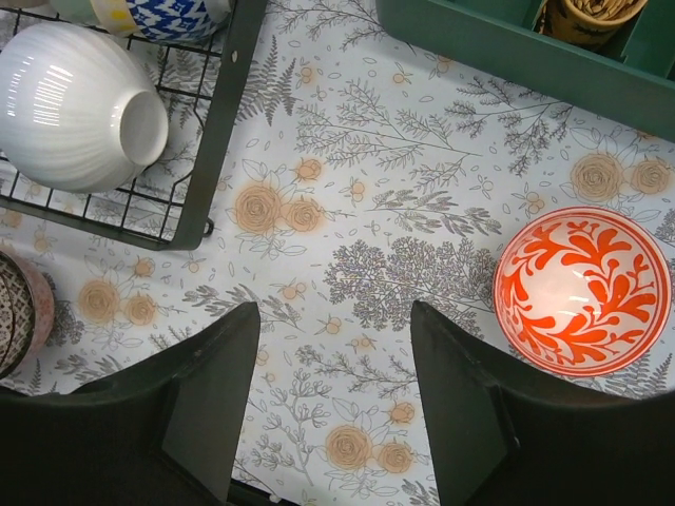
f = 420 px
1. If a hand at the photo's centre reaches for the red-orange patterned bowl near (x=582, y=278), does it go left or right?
Right.
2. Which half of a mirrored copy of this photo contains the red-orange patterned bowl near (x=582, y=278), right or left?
Left.
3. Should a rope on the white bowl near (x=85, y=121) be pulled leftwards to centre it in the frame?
No.
